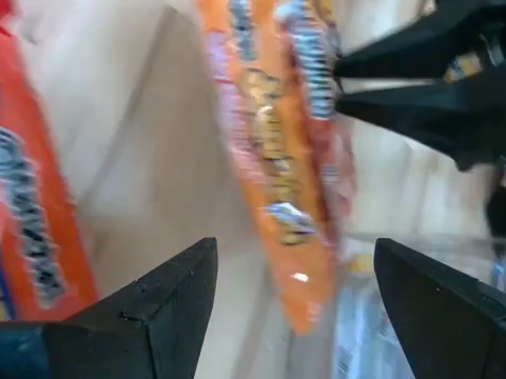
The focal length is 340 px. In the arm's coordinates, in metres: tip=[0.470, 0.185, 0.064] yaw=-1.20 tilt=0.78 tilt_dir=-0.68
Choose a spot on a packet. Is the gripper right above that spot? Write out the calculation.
Packet: pixel (8, 273)
Where the gripper would land: (201, 236)
Error right in the picture ≈ -0.073 m
Error up in the picture ≈ -0.001 m
Picture right, in the arm's axes = (cos(yaw), sin(yaw)) = (cos(-1.20), sin(-1.20)) = (0.362, -0.932)
Picture up, in the arm's axes = (-sin(yaw), cos(yaw)) = (0.932, 0.362)
Move = error right × picture right + error up × picture up = -0.073 × (0.362, -0.932) + (-0.001) × (0.932, 0.362) = (-0.027, 0.068) m
Goal = tip + move = (0.470, 0.185) + (-0.027, 0.068) = (0.443, 0.253) m
Length of the move = √((-0.027)² + 0.068²) = 0.073 m
Lined up (within 0.02 m)? 0.073 ≥ 0.02, so no
